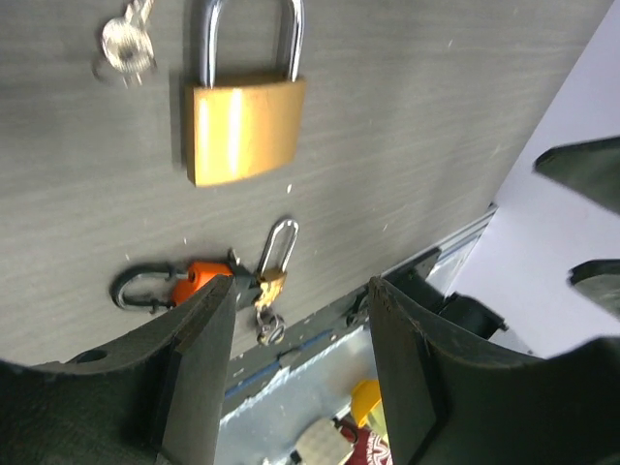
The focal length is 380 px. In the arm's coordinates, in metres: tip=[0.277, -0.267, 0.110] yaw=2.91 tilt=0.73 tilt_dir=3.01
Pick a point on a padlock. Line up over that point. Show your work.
Padlock: pixel (244, 120)
Going straight down, the gripper lands at: (194, 181)
Gap right in the image ~ 0.030 m
Gap up in the image ~ 0.025 m
Image right, in the arm's axes = (cos(yaw), sin(yaw)) = (cos(2.91), sin(2.91)) = (-0.973, 0.230)
Image up, in the arm's axes = (-sin(yaw), cos(yaw)) = (-0.230, -0.973)
Move = gap right * image right + gap up * image up = 0.030 * (-0.973, 0.230) + 0.025 * (-0.230, -0.973) = (-0.035, -0.017) m
Goal = tip + move = (0.277, -0.267) + (-0.035, -0.017) = (0.242, -0.284) m
Distance to move = sqrt((-0.035)**2 + (-0.017)**2) = 0.039 m
Lined up already (within 0.02 m)? 0.039 >= 0.02, so no
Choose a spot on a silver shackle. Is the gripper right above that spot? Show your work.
Silver shackle: pixel (209, 57)
Going straight down, the gripper lands at: (194, 181)
Gap right in the image ~ 0.021 m
Gap up in the image ~ 0.055 m
Image right, in the arm's axes = (cos(yaw), sin(yaw)) = (cos(2.91), sin(2.91)) = (-0.973, 0.230)
Image up, in the arm's axes = (-sin(yaw), cos(yaw)) = (-0.230, -0.973)
Move = gap right * image right + gap up * image up = 0.021 * (-0.973, 0.230) + 0.055 * (-0.230, -0.973) = (-0.033, -0.049) m
Goal = tip + move = (0.277, -0.267) + (-0.033, -0.049) = (0.244, -0.316) m
Distance to move = sqrt((-0.033)**2 + (-0.049)**2) = 0.059 m
Lined up (within 0.02 m)? 0.059 >= 0.02, so no
